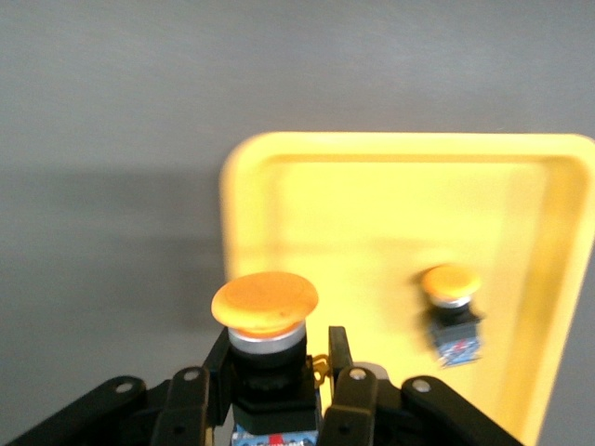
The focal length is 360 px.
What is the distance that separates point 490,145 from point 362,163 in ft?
0.283

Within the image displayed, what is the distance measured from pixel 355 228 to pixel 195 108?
0.147m

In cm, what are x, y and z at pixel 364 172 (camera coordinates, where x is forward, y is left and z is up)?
(26.7, -4.8, 3.9)

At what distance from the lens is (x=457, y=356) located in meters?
0.288

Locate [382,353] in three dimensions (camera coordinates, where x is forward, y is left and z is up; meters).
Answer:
(0.321, -0.074, -0.116)

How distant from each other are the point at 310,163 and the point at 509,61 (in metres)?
0.155

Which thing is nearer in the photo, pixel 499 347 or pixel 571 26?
pixel 571 26

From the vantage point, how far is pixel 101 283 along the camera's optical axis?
0.960ft

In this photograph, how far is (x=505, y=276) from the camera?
29.9 cm

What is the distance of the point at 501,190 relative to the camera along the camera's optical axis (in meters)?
0.275

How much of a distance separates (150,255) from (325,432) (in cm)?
23.9

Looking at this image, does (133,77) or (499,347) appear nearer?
(133,77)

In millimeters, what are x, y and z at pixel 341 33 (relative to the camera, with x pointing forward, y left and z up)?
(240, -28, 128)

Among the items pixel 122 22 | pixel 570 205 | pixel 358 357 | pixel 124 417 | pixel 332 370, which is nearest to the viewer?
pixel 124 417

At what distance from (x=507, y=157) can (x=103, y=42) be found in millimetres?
287

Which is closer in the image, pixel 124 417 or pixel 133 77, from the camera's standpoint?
pixel 124 417

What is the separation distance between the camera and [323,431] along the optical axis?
8.5 centimetres

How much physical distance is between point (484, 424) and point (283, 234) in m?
0.203

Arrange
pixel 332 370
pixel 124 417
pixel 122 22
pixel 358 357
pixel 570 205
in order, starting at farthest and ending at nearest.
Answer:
pixel 358 357, pixel 570 205, pixel 122 22, pixel 332 370, pixel 124 417

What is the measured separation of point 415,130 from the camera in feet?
0.856

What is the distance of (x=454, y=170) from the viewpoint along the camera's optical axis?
10.61 inches

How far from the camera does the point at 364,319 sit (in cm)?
30.8

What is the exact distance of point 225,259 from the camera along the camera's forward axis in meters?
0.288
